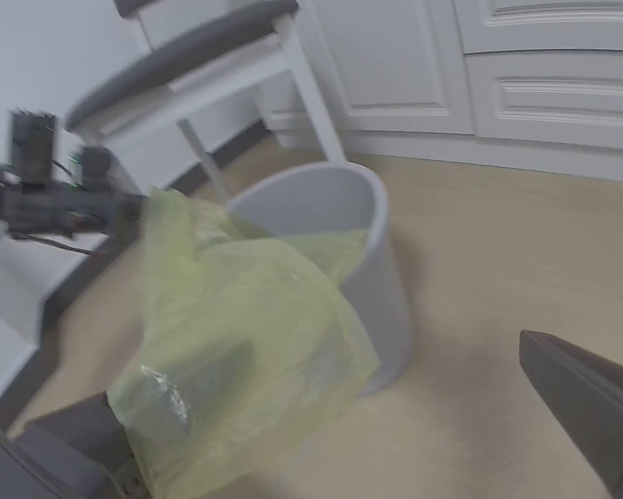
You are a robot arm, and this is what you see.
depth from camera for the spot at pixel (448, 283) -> 42.8 cm
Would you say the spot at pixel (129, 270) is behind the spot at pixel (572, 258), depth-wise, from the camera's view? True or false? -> True
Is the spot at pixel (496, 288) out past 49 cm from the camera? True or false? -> False
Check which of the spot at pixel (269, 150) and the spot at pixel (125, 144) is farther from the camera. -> The spot at pixel (269, 150)
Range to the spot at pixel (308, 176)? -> 36.4 cm
